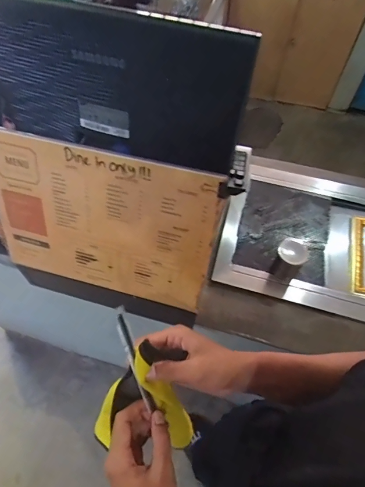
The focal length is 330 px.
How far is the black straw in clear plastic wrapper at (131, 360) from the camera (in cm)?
37.8
